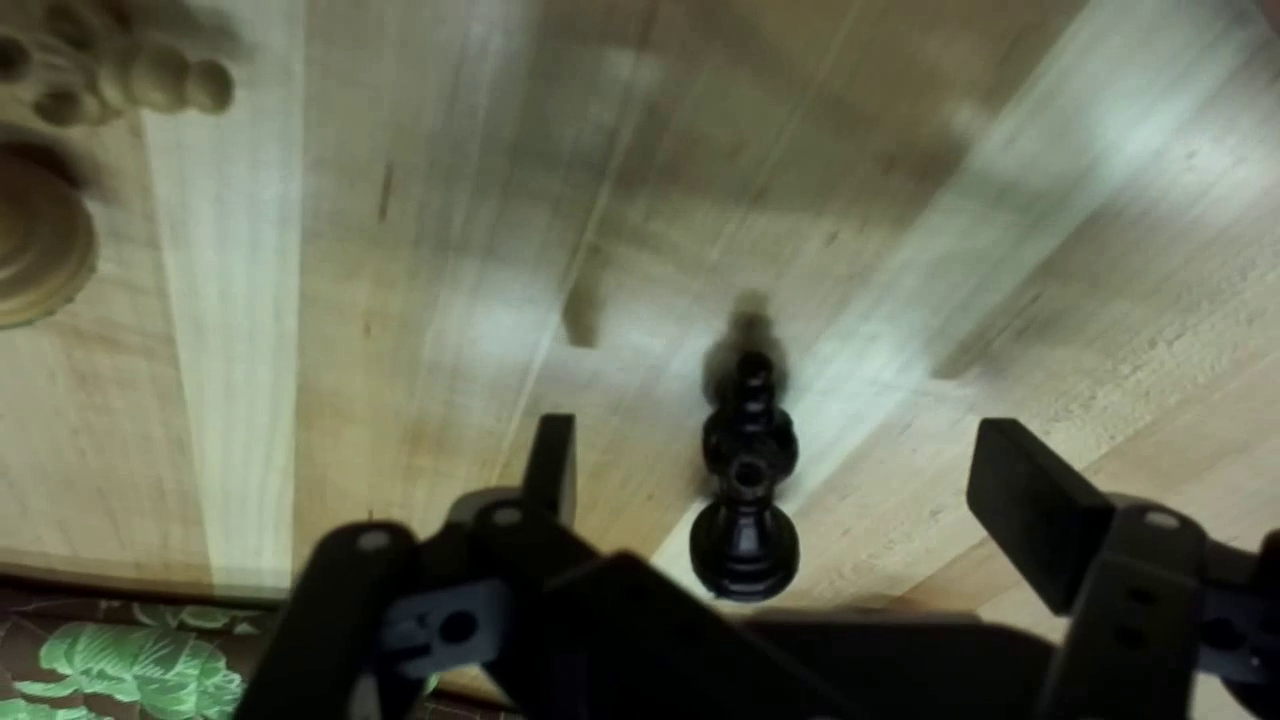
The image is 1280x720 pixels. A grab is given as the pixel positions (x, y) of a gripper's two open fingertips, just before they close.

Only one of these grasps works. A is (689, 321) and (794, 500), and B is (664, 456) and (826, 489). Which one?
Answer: B

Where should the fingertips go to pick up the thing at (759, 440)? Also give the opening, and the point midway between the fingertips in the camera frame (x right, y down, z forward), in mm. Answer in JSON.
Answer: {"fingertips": [[653, 450], [830, 466]], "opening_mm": 41, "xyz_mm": [23, 23, 171]}

